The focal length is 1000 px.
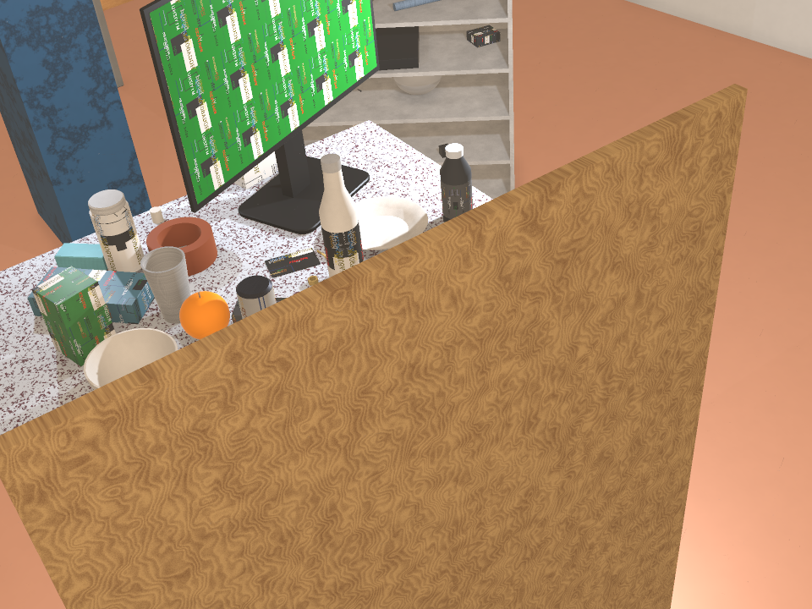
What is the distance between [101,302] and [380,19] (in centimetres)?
173.2

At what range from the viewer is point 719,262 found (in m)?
1.393

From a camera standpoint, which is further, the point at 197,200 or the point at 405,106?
the point at 405,106

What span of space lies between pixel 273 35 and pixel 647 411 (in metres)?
0.851

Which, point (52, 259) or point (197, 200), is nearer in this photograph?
point (197, 200)

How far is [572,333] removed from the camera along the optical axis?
126.3 cm

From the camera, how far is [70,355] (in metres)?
1.535

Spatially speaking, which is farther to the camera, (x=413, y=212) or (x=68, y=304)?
(x=413, y=212)

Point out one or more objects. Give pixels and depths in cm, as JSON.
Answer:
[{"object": "bottle", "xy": [338, 219], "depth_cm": 153.9}, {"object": "jar", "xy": [116, 231], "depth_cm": 164.4}]

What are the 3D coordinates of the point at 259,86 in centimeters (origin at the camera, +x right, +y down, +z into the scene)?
(-24.3, -36.1, 165.0)

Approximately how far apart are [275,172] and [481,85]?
1511 mm

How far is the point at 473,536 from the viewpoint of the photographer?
4.467ft

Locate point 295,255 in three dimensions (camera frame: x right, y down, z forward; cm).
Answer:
(-19.0, -8.5, 171.4)

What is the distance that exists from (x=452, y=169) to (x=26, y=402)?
2.522 ft

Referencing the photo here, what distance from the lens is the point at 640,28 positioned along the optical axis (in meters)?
4.295

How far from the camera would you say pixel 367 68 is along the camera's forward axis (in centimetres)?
191.3

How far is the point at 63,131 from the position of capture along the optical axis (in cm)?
296.6

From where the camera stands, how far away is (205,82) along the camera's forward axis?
1537 mm
